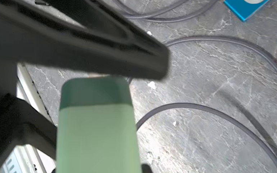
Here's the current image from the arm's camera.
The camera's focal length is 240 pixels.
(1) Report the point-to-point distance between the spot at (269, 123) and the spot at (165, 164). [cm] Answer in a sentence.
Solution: The Euclidean distance from the spot at (269, 123) to the spot at (165, 164) measures 11.7 cm.
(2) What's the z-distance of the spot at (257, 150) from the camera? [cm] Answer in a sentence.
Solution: From where the picture was taken, the spot at (257, 150) is about 27.7 cm away.
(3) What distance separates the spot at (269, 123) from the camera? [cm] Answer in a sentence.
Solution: The spot at (269, 123) has a depth from the camera of 27.1 cm.
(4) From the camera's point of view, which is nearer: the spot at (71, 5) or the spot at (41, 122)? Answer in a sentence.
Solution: Between the spot at (71, 5) and the spot at (41, 122), the one more in the foreground is the spot at (71, 5).
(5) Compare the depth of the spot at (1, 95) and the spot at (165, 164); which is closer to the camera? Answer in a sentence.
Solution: Between the spot at (1, 95) and the spot at (165, 164), the lens is nearest to the spot at (1, 95).
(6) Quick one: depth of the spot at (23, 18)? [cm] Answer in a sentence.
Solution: Along the camera's viewing axis, the spot at (23, 18) is 5.6 cm out.
